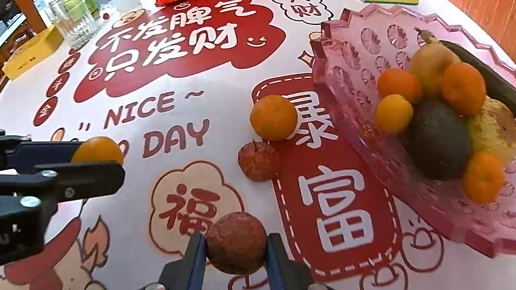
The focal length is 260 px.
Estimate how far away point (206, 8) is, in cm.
38.8
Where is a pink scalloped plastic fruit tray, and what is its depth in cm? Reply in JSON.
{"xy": [353, 50], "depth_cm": 20.7}
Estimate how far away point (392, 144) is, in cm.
18.5
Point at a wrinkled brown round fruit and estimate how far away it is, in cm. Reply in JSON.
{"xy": [236, 242], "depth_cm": 10.8}
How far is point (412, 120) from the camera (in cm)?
16.6
